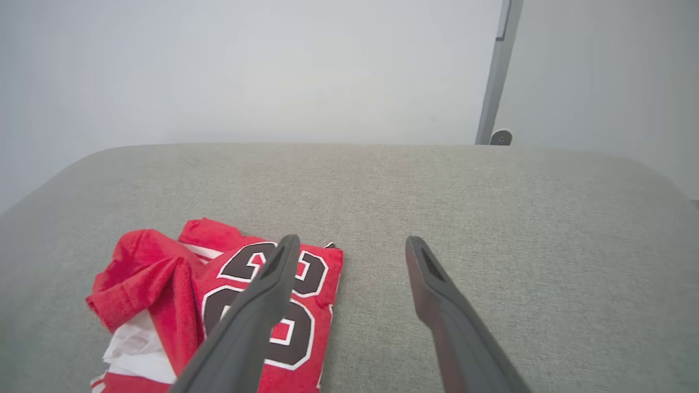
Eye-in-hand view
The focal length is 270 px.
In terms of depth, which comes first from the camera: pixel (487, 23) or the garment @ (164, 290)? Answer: garment @ (164, 290)
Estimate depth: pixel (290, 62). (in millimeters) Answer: 571
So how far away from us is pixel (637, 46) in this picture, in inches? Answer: 17.5
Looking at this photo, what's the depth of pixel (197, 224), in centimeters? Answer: 29.1
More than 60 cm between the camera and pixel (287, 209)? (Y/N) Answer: N
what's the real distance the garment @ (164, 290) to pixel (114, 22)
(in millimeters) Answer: 749
